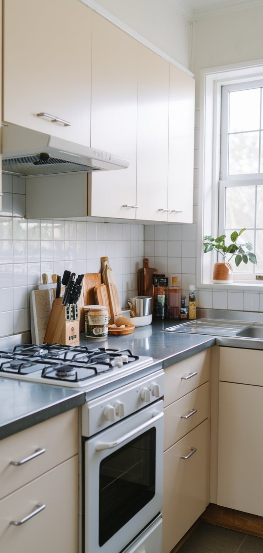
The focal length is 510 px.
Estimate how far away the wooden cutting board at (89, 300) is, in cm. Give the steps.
Edge pixels: (94, 272), (81, 332)
True span ≈ 30.8 cm
Span in pixels = √((94 − 81)² + (332 − 272)²) = 61 px
Depth = focal length × true span / span in pixels = 510 × 30.8 / 61 = 257.5 cm
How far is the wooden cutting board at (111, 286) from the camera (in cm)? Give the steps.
Edge pixels: (105, 257), (116, 319)
True span ≈ 33.4 cm
Span in pixels = √((116 − 105)² + (319 − 257)²) = 63 px
Depth = focal length × true span / span in pixels = 510 × 33.4 / 63 = 270.4 cm
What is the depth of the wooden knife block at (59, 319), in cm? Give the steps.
Edge pixels: (61, 297), (61, 344)
True span ≈ 19.5 cm
Span in pixels = 344 − 297 = 47 px
Depth = focal length × true span / span in pixels = 510 × 19.5 / 47 = 211.6 cm
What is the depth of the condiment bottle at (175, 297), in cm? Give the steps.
Edge pixels: (174, 276), (174, 319)
True span ≈ 26.4 cm
Span in pixels = 319 − 276 = 43 px
Depth = focal length × true span / span in pixels = 510 × 26.4 / 43 = 313.1 cm
